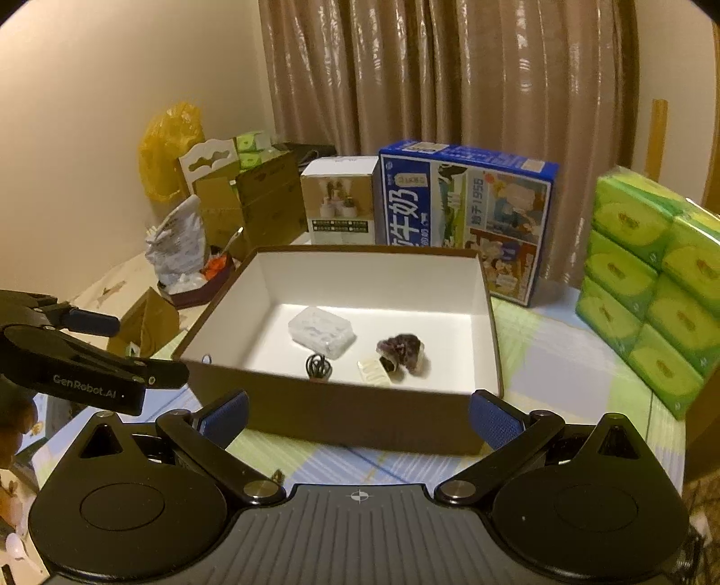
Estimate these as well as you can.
> Give the depth of the spot at pixel (612, 396) relative to the camera. Answer in cm. Return JSON.
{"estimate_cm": 35.2}
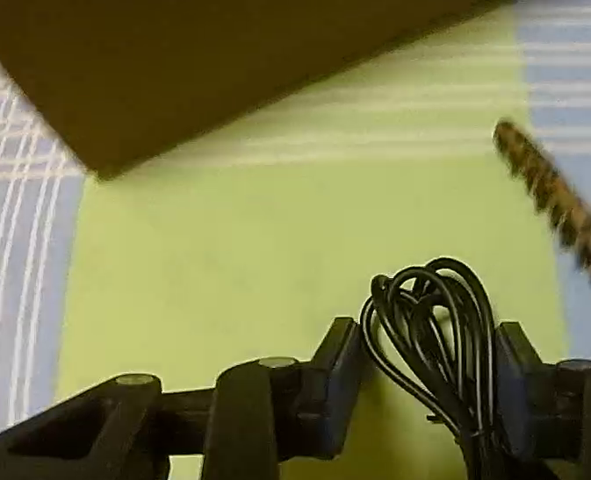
> Give the depth of the spot at pixel (4, 346) relative to the camera. Answer in cm. Return JSON.
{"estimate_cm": 19.1}
